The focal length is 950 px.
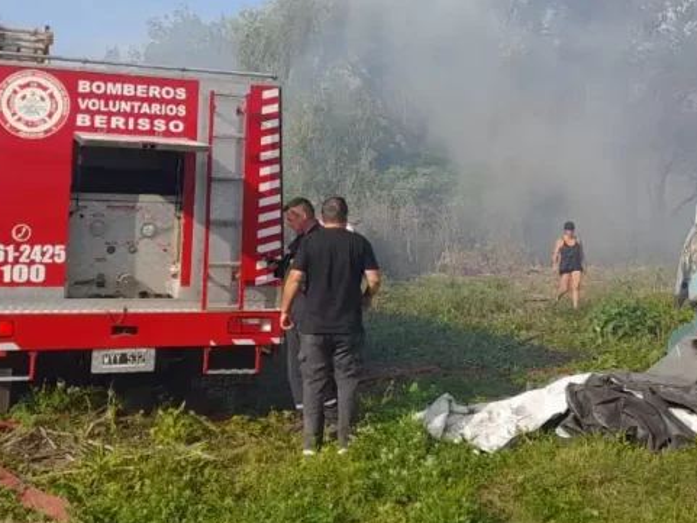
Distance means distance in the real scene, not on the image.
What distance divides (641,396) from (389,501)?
2.46 meters

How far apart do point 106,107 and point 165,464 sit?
2697 mm

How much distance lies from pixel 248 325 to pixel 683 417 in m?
3.34

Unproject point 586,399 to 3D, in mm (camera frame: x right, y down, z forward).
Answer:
(1759, 1020, 7019)

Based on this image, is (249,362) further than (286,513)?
Yes

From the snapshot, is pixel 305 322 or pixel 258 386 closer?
pixel 305 322

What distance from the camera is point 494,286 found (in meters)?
20.8

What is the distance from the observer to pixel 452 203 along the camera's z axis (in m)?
32.6

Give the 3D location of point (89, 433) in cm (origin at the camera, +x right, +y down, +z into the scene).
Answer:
(-181, 120, 728)

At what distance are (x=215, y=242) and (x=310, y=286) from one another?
1.12 metres

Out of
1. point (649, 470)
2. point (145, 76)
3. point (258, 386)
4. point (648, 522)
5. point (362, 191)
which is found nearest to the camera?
point (648, 522)

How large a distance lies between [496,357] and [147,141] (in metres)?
5.51

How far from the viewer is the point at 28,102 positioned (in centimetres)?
725

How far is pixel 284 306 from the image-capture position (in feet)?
23.3

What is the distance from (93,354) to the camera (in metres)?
7.37

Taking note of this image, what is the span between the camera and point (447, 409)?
7196mm

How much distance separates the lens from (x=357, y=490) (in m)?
5.65

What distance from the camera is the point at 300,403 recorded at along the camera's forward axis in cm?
778

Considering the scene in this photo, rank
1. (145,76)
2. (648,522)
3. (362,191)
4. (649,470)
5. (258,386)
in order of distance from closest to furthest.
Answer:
(648,522)
(649,470)
(145,76)
(258,386)
(362,191)

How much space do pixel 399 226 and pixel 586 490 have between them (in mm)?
21384

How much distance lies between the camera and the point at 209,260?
760cm

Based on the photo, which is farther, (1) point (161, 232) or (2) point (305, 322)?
(1) point (161, 232)

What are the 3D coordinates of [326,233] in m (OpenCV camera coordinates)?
(-0.14, -0.20, 6.86)
